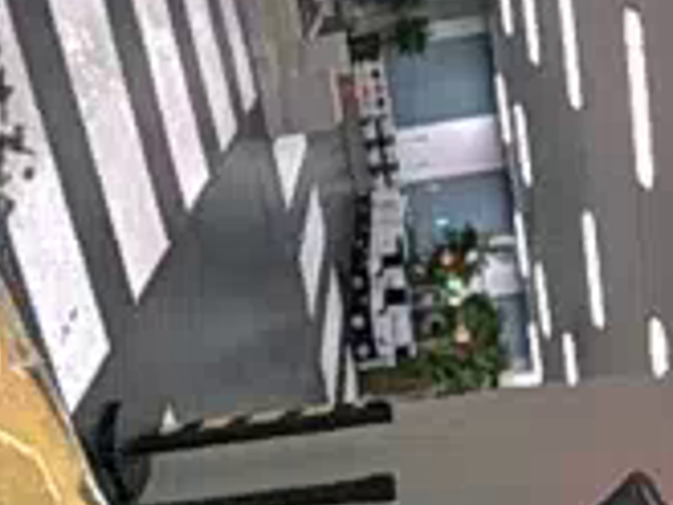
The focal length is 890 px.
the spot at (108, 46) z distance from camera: 3.29 metres
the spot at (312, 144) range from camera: 9.02 metres
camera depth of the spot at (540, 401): 3.07 metres
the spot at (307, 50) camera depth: 7.88 metres
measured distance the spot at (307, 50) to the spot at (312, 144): 1.35 metres
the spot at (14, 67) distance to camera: 2.48 metres
